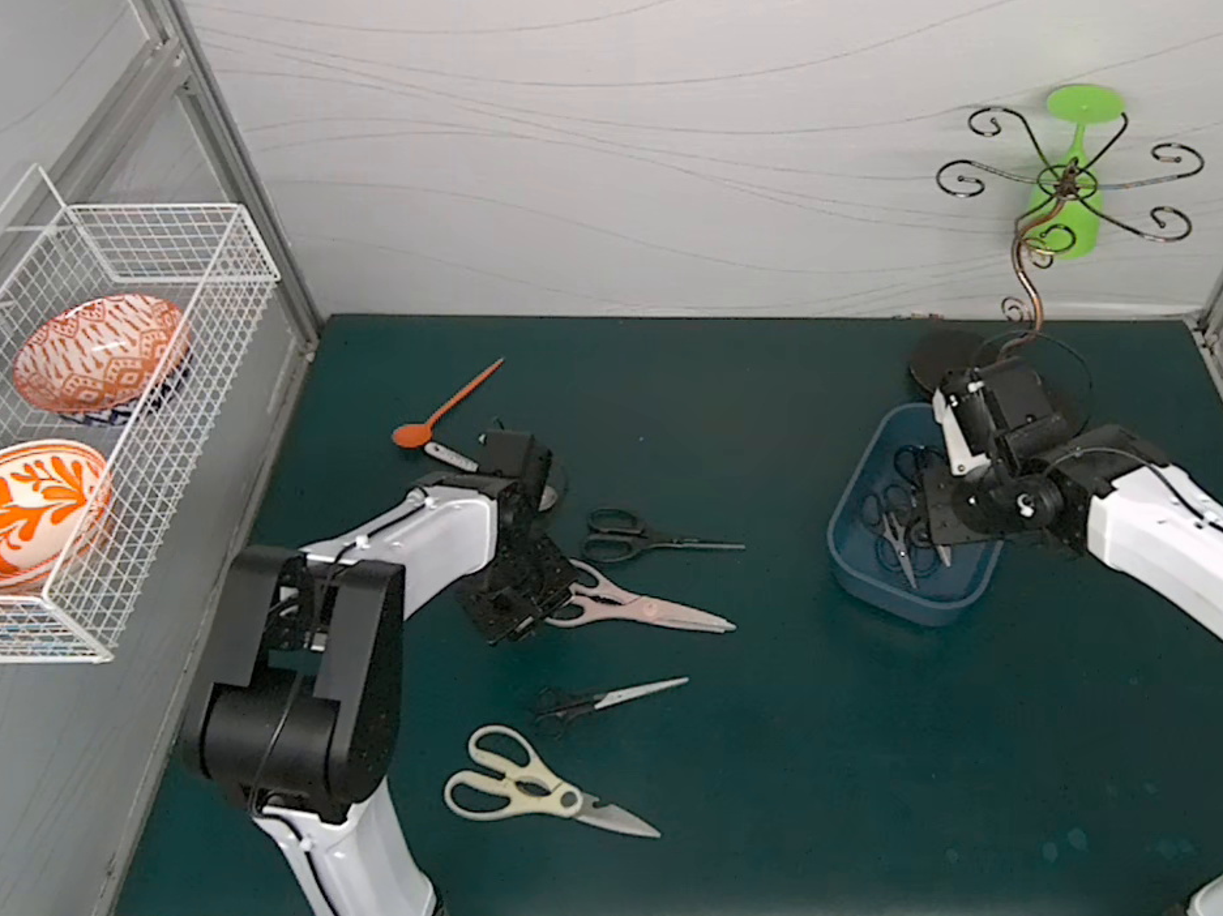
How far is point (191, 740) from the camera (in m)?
0.494
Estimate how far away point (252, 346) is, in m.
0.774
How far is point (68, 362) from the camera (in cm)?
72.4
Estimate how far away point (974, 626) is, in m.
0.958
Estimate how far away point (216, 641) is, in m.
0.508
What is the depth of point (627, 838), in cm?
83.4
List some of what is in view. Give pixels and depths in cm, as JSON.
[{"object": "large black handled scissors", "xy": [615, 536], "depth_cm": 103.0}, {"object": "cream kitchen scissors", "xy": [513, 777], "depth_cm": 86.1}, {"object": "small black scissors front", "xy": [555, 711], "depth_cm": 90.5}, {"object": "orange wooden spoon", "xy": [420, 435], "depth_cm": 111.7}, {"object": "white wire basket", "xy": [16, 482], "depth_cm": 64.7}, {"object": "copper hook stand rod", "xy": [1053, 221], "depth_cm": 95.3}]
